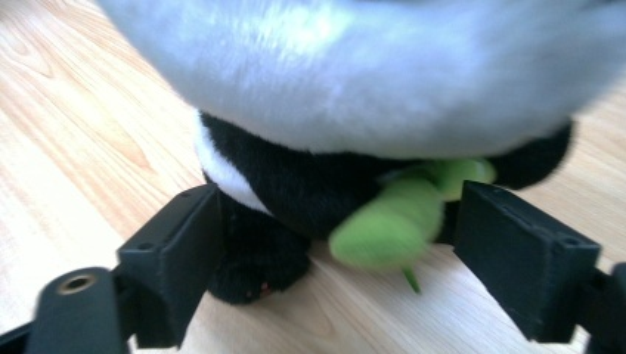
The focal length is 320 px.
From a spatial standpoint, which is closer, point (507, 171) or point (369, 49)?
point (369, 49)

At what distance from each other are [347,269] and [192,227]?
11.3 cm

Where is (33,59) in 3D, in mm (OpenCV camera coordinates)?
(-242, -102, 277)

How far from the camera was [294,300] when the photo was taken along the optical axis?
16.2 cm

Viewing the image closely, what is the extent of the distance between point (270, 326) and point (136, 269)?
0.354 ft

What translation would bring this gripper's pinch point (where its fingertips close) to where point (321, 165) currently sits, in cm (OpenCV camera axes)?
(-0.6, -1.0, 0.0)

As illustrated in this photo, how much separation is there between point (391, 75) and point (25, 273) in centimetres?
20.5

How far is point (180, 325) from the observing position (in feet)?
0.228

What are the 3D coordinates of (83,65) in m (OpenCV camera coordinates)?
(-0.197, -0.095, 0.273)

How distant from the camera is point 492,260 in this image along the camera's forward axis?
8.0 centimetres

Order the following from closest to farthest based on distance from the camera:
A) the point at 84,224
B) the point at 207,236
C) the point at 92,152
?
the point at 207,236 → the point at 84,224 → the point at 92,152

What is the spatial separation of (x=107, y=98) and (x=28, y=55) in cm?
10.5

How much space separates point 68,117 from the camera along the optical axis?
0.235m

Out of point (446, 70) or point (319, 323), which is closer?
point (446, 70)

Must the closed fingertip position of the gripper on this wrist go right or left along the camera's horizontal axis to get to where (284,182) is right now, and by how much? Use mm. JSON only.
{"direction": "left", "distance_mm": 19}

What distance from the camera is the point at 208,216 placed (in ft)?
0.287

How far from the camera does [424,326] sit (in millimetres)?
157

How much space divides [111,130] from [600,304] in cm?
26.6

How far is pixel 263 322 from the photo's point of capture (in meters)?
0.156

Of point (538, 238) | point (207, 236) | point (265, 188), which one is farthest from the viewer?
point (265, 188)

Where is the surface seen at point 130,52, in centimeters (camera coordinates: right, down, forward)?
(-16.3, -11.2, 28.7)

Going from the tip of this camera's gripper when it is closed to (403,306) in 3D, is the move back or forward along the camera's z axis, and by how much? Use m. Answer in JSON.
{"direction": "forward", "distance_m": 0.050}

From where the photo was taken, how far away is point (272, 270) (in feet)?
0.495

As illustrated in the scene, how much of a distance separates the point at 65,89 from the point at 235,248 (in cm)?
22.7

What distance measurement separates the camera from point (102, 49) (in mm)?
288

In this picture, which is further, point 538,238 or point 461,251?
point 461,251

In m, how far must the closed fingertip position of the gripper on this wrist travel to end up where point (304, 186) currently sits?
0.012
